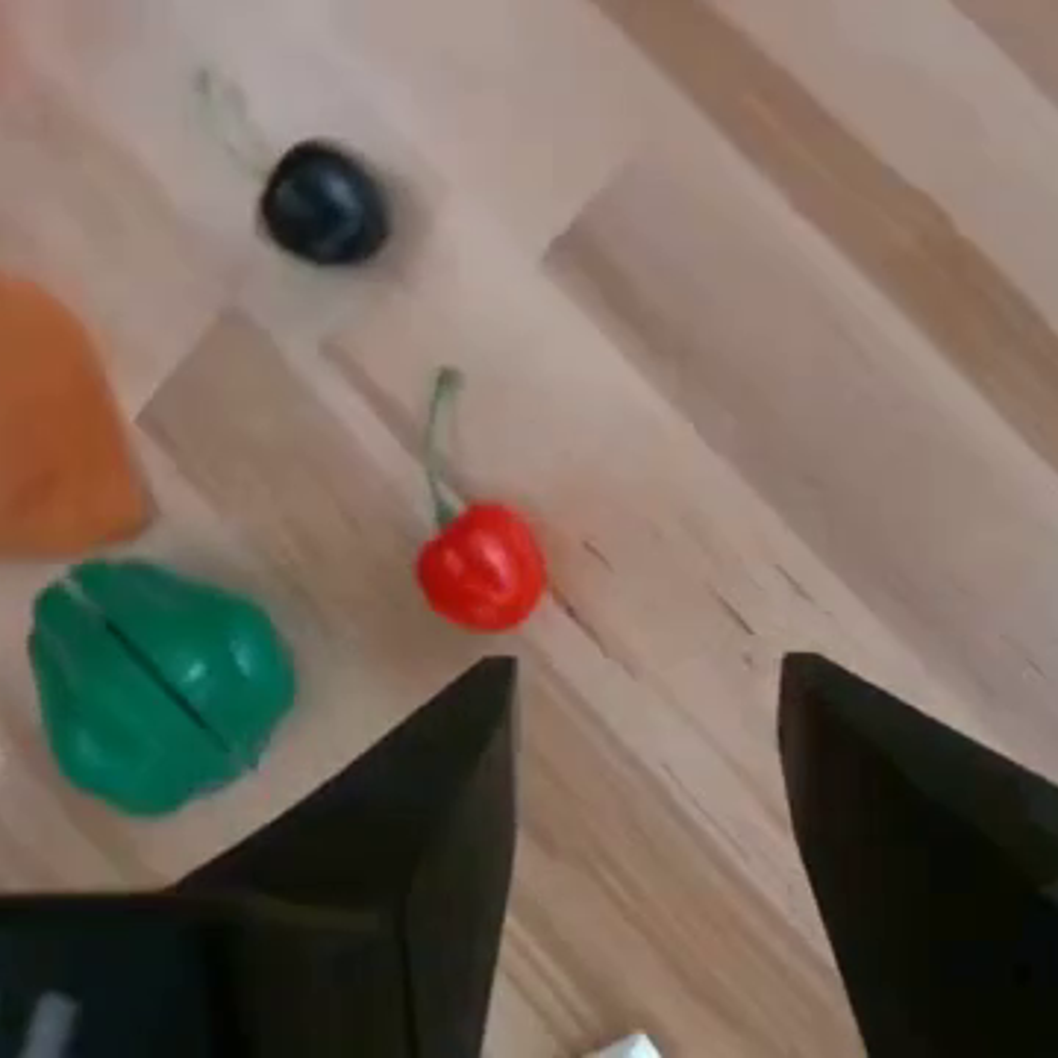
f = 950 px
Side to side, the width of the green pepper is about 47 mm.
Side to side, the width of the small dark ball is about 25 mm.
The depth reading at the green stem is 203 mm.
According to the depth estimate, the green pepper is 184 mm from the camera.
